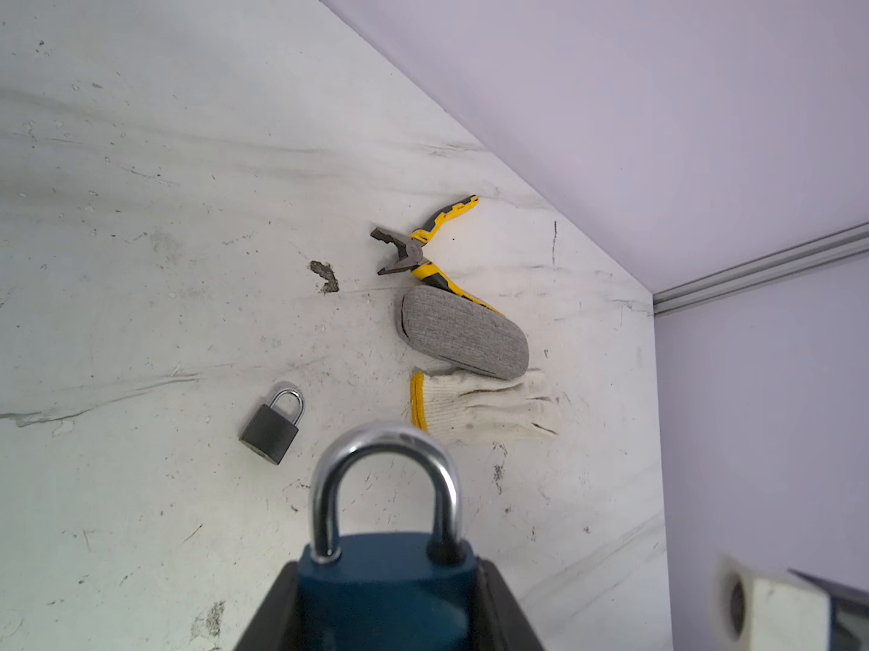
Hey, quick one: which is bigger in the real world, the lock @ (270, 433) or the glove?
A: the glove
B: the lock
A
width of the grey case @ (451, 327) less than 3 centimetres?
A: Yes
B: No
B
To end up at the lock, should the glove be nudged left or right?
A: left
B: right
A
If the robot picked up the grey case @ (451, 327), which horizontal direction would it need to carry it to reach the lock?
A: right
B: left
B
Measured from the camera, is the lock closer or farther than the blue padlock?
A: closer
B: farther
B
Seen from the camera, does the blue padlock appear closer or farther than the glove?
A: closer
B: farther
A
